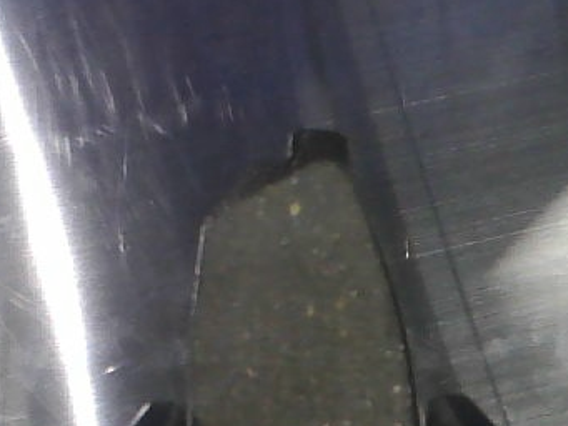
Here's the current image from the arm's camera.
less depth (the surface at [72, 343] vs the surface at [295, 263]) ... the surface at [295, 263]
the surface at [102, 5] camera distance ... 0.243 metres
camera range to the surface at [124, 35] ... 0.241 metres
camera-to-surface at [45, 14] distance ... 0.243 metres
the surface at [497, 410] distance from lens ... 0.216 metres
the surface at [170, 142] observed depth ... 0.234 metres
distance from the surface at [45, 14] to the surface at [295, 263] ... 0.152 metres
